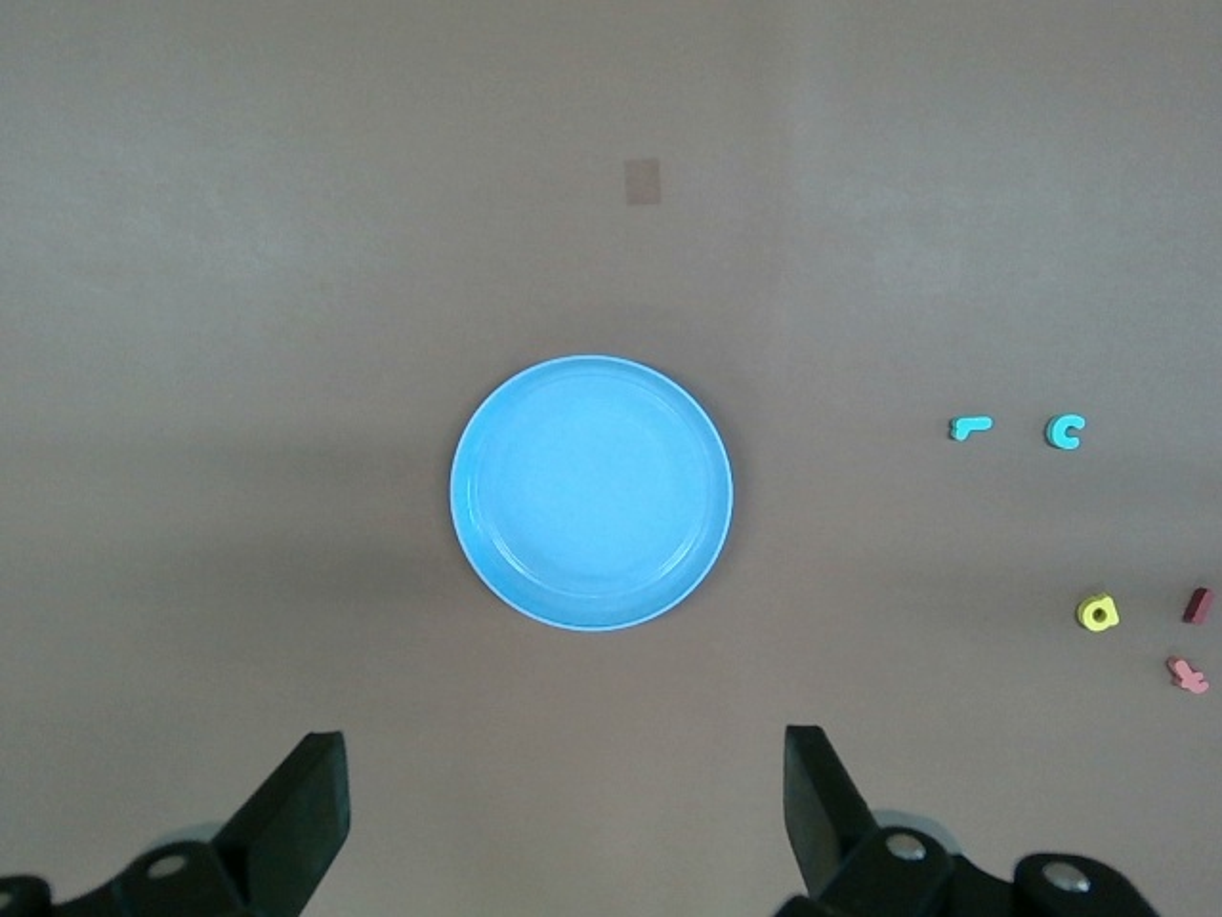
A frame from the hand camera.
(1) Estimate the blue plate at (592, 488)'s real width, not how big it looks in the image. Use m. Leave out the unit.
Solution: 0.198
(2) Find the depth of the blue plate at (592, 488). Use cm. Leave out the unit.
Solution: 53.8
